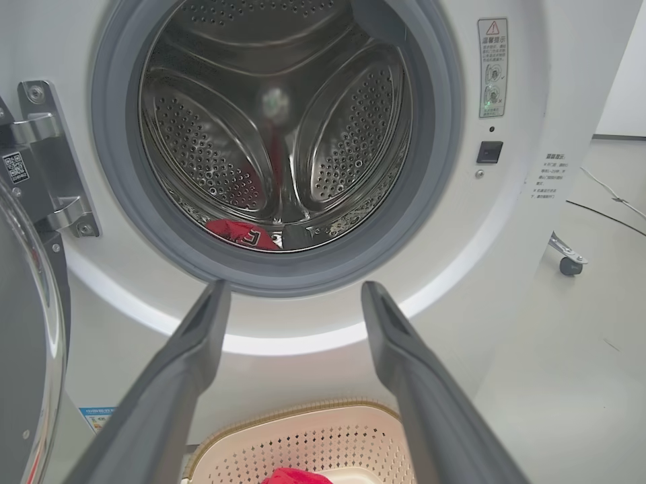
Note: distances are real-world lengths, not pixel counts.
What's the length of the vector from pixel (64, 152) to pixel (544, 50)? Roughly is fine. My estimate is 0.39 m.
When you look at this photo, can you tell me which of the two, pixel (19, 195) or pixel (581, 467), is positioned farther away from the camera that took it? That would be pixel (581, 467).
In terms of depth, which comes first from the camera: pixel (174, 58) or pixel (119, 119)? Pixel (119, 119) is in front.
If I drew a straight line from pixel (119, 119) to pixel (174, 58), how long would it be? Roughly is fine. Approximately 0.34 m.
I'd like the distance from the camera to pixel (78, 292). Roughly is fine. Estimated at 0.30 m.
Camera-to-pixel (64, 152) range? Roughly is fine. Depth: 0.25 m.
